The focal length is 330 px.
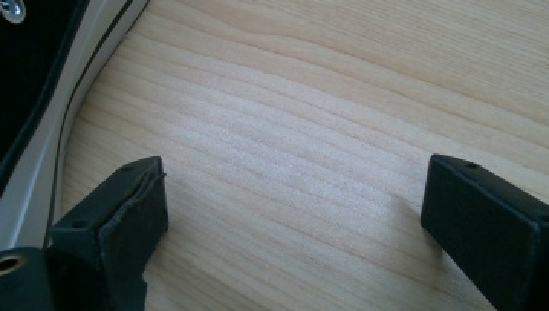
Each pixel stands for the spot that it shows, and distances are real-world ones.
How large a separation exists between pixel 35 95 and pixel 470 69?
156mm

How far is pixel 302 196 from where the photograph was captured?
4.40 inches

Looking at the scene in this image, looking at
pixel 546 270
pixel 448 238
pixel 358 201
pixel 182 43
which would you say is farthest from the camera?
pixel 182 43

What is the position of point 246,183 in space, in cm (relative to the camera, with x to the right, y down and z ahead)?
(-0.9, 0.9, 11.3)

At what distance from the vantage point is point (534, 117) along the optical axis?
130mm

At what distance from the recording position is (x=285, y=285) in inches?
3.91

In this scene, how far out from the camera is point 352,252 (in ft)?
0.343

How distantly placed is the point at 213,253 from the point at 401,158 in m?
0.072

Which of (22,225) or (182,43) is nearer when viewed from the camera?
(22,225)

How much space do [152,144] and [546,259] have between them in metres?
0.111

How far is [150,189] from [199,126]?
0.159 ft

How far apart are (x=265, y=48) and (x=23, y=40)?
0.085m

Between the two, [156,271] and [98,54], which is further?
[98,54]

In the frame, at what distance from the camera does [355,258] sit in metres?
0.104

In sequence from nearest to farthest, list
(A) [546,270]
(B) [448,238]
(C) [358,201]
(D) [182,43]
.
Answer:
(A) [546,270]
(B) [448,238]
(C) [358,201]
(D) [182,43]

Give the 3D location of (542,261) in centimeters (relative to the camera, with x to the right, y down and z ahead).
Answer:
(4.9, 1.9, 6.2)

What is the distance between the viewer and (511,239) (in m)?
0.066

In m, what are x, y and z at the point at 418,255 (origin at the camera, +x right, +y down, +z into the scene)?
(0.045, 0.031, 0.105)

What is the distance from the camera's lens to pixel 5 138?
0.077 meters

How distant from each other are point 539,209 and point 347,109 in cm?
7.2

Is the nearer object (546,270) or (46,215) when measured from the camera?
(546,270)

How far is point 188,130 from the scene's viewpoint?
0.396ft

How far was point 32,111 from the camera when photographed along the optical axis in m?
0.085
